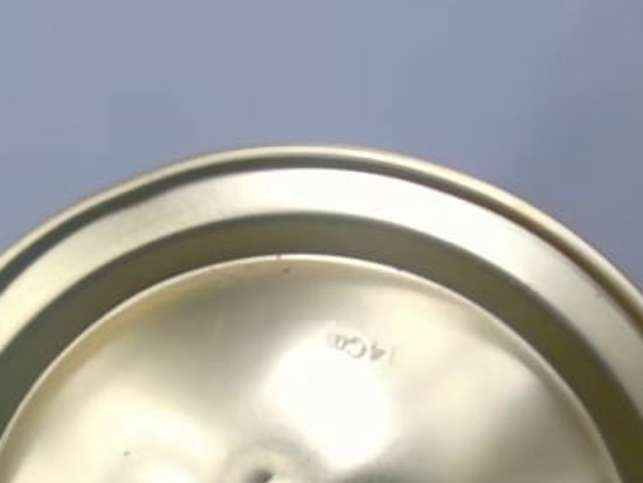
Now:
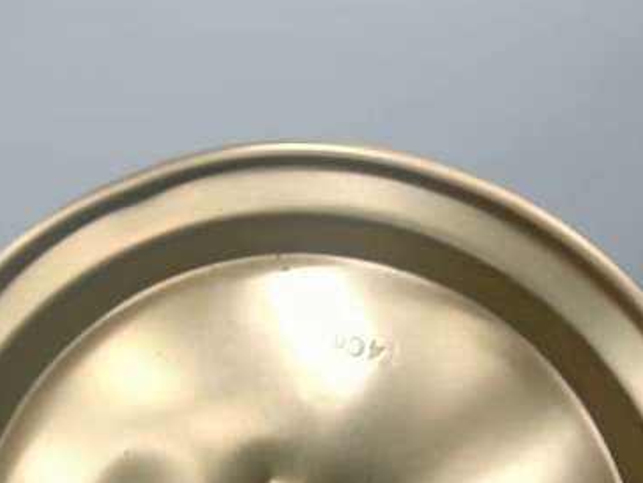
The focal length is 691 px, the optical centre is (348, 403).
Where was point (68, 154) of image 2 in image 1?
out of view
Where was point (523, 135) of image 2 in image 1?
out of view
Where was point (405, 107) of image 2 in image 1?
out of view
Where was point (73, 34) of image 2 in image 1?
out of view
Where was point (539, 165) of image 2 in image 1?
out of view
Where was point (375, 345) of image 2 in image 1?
moved
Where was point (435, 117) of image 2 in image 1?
out of view
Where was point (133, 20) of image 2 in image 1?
out of view
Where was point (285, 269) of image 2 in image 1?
moved
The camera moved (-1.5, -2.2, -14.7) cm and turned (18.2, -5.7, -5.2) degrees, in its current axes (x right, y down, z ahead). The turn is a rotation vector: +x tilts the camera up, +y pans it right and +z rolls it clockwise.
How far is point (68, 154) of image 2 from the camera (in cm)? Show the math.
In image 1: out of view, so can't triangulate
Estimated depth ~ 38.9 cm
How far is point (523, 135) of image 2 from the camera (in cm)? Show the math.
In image 1: out of view, so can't triangulate
Estimated depth ~ 46.5 cm
